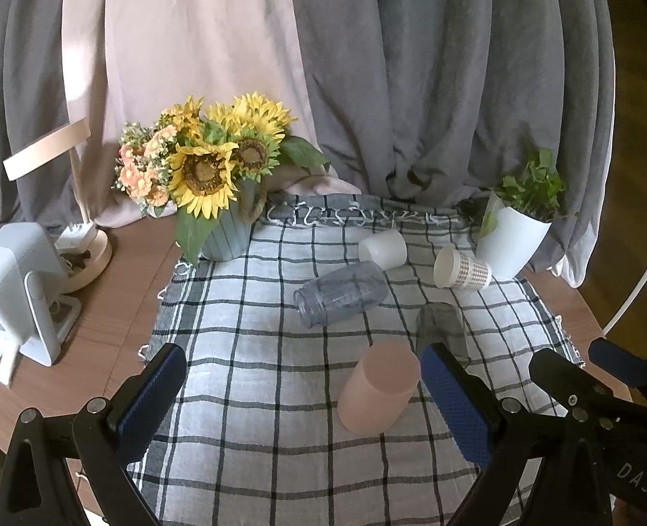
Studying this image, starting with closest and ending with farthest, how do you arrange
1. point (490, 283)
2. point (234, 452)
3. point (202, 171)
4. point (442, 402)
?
1. point (442, 402)
2. point (234, 452)
3. point (202, 171)
4. point (490, 283)

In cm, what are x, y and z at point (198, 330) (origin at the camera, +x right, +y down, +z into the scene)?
(-17.7, 9.6, 37.1)

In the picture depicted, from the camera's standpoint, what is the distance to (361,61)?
38.8 centimetres

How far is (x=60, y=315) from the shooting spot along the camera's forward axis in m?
0.333

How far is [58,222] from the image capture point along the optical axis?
0.519 m

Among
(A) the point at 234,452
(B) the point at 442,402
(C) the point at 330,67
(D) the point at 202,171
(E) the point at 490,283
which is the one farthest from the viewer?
(E) the point at 490,283

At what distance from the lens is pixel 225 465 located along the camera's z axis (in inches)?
9.37

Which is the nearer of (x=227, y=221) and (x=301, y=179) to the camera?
(x=227, y=221)

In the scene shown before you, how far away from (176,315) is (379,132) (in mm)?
471

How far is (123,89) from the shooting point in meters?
0.356

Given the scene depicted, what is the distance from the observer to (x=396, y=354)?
0.251m

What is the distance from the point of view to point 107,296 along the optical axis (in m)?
0.397

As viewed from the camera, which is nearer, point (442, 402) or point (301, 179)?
point (442, 402)

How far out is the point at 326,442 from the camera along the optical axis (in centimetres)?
27.3

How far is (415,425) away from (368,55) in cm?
54.2

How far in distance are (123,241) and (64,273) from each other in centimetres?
20.7

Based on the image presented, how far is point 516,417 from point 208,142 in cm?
35.5

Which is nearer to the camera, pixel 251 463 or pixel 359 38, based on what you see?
pixel 251 463

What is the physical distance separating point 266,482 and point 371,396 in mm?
150

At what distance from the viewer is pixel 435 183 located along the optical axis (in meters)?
0.552

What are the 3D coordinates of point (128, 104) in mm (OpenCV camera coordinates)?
(-356, -297, 378)

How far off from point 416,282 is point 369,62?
1.272ft

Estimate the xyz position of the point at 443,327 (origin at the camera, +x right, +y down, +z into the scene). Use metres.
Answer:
(0.176, 0.094, 0.387)
